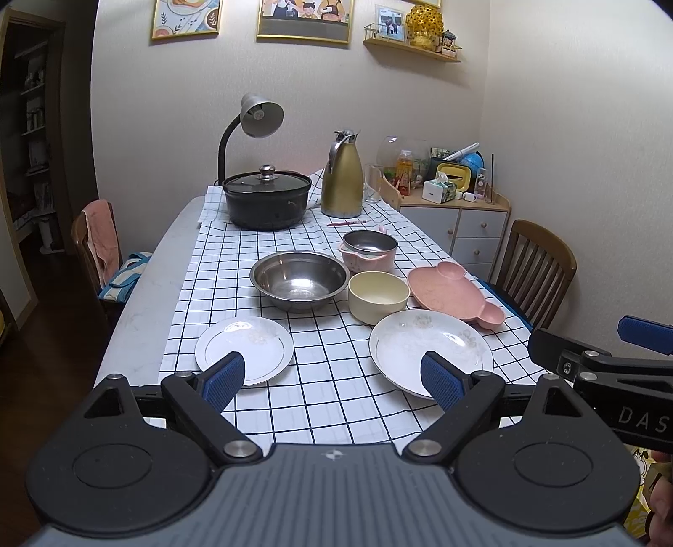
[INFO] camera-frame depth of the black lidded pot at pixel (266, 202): 808 mm.
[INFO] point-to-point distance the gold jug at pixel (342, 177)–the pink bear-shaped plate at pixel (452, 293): 512 mm.
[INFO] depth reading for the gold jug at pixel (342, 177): 942 mm.
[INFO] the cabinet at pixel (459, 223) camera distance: 1222 mm.
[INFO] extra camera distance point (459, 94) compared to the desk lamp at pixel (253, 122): 366 mm.
